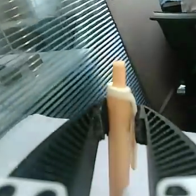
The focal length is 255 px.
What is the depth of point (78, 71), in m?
0.98
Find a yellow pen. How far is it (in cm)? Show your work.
Location: (117, 153)
Opposite edges: (120, 60), (124, 193)
Size in pixels = √((124 - 120)² + (193 - 60)²) = 133 px
True size ≈ 7.9 cm
Distance = focal length × true size / size in pixels = 255 × 7.9 / 133 = 15.1 cm
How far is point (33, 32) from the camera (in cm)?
84.1
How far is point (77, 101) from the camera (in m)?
0.98
